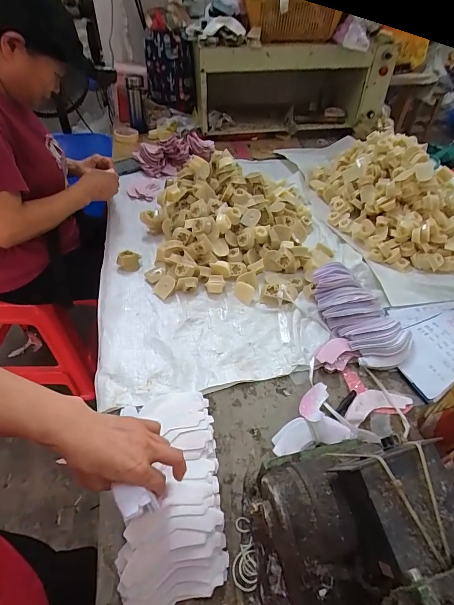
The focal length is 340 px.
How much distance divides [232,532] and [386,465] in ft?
0.831

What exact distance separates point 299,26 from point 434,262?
1.063 metres

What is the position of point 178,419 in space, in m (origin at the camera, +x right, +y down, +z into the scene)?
(-0.074, 0.178, 0.513)

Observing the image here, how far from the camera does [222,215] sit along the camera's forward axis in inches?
31.93

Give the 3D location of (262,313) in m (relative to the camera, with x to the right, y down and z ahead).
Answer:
(0.077, 0.023, 0.730)

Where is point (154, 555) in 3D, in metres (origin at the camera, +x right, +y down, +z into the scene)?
(-0.084, 0.294, 0.394)

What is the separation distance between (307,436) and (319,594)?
0.633 ft

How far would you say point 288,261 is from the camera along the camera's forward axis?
780mm

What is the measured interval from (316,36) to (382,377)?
1.389m

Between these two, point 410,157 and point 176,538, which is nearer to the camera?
point 176,538

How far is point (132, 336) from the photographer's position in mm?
665

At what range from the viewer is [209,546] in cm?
41.7

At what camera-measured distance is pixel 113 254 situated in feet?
2.747

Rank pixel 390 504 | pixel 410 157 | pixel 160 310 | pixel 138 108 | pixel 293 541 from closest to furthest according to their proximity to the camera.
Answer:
pixel 390 504 → pixel 293 541 → pixel 160 310 → pixel 410 157 → pixel 138 108

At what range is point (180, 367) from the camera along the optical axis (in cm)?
61.8

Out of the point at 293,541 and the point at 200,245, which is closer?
the point at 293,541

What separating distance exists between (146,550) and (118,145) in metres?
1.385

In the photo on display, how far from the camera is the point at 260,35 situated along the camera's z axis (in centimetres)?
126.8

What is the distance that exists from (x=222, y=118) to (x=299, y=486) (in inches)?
55.33

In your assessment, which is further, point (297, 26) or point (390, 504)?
point (297, 26)

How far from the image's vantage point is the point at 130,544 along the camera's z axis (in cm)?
39.0

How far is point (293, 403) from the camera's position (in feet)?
1.923

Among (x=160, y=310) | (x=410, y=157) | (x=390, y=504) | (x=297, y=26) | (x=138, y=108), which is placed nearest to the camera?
(x=390, y=504)
